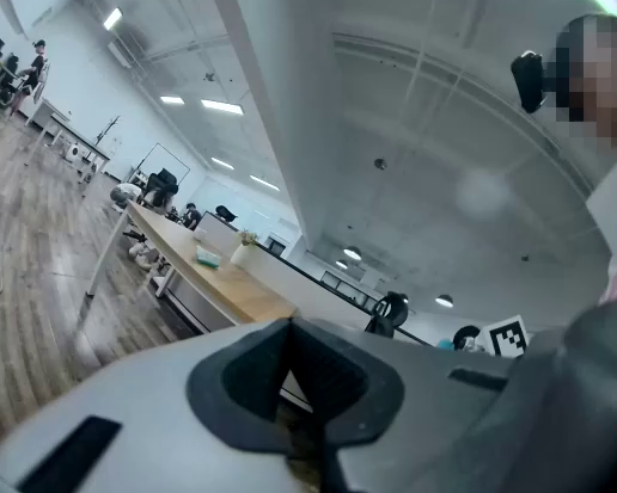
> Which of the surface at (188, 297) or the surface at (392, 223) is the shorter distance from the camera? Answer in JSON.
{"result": "surface at (188, 297)"}
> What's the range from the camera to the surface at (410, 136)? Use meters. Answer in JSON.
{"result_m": 2.47}
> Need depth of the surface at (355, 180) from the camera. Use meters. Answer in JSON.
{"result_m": 4.17}
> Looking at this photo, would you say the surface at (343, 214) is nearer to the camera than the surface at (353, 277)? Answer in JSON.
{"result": true}
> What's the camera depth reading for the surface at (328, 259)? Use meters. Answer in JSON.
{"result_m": 7.07}
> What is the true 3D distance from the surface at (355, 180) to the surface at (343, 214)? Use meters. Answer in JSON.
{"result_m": 1.63}
